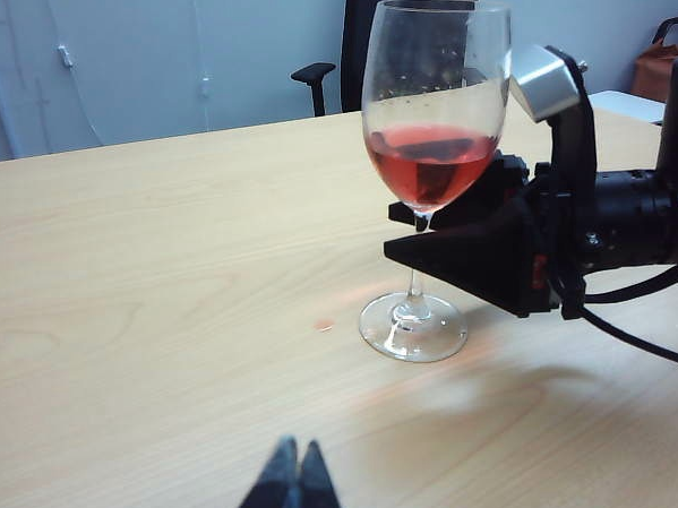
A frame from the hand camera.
the point at (29,115) distance from viewpoint	1.60 m
farther item, the point at (524,361) vs the point at (505,449)	the point at (524,361)
depth of the point at (631,214)	0.27 m
